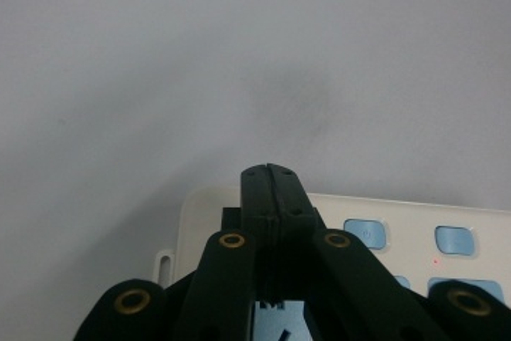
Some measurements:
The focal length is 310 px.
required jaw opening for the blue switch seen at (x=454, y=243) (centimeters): 1.1
